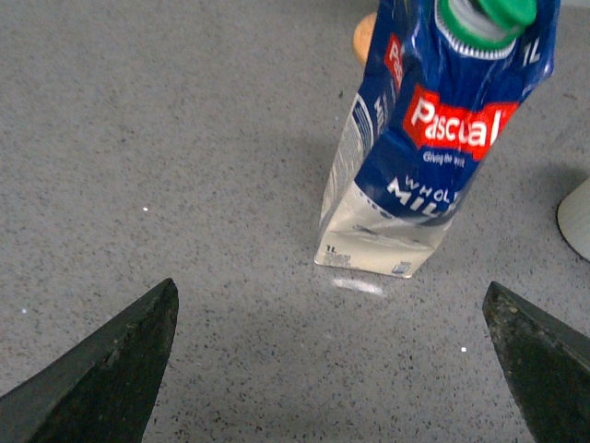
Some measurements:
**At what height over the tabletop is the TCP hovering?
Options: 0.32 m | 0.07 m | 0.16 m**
0.16 m

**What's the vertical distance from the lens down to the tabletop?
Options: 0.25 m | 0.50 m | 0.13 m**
0.25 m

